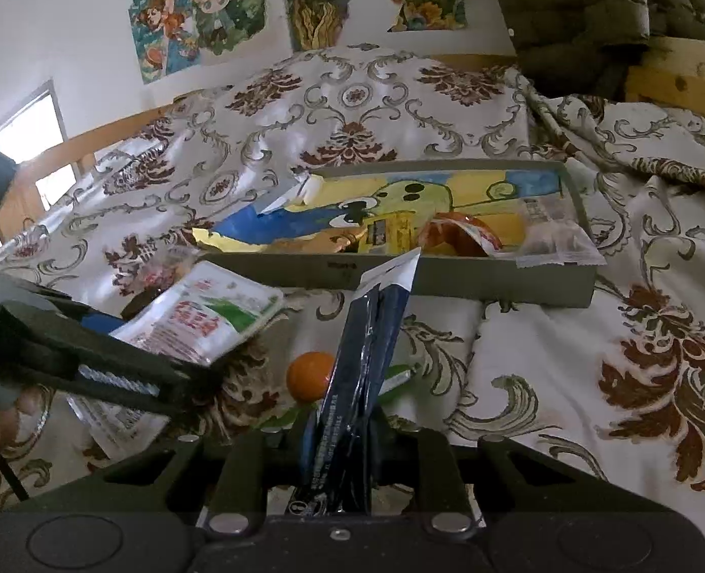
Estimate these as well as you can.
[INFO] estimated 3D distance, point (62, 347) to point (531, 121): 67.1 cm
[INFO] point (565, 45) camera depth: 56.9 cm
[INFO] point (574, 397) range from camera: 17.6 cm
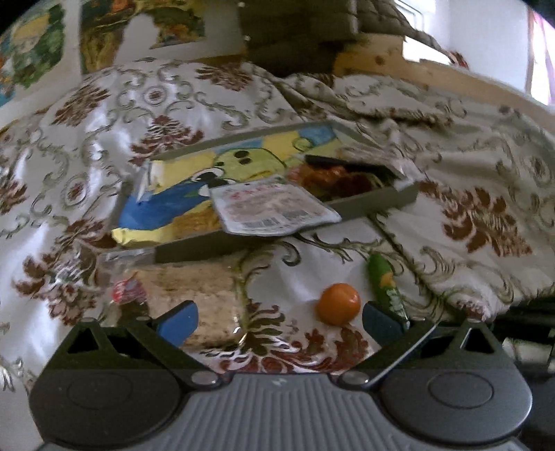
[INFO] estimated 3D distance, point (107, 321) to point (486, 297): 32.1 cm
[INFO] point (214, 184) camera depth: 35.8 cm
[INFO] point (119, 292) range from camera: 16.6 cm
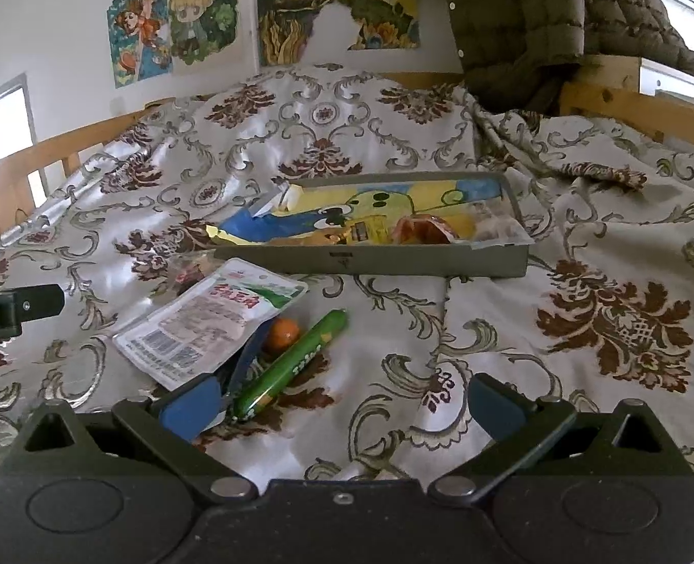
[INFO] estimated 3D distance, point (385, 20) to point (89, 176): 99.5 cm
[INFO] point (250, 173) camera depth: 65.7 cm
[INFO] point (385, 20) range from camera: 103.2 cm
